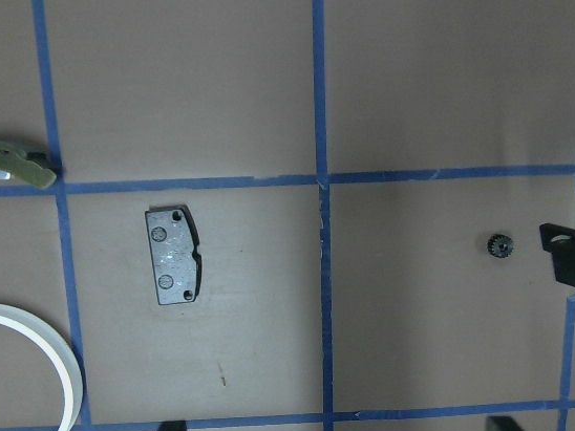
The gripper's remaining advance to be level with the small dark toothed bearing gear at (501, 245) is 12.2 inches.
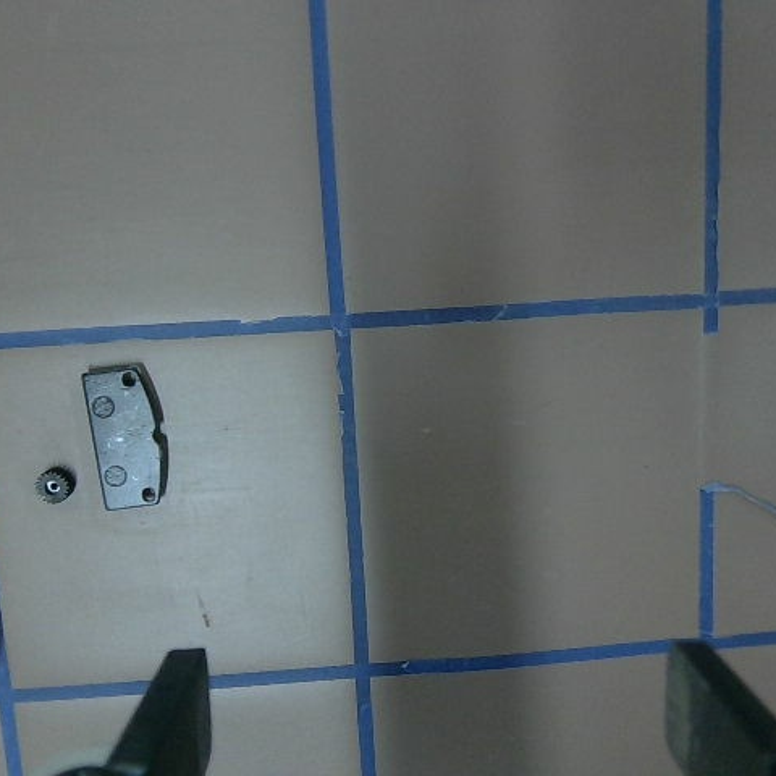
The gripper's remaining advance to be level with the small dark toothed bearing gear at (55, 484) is 12.3 inches.
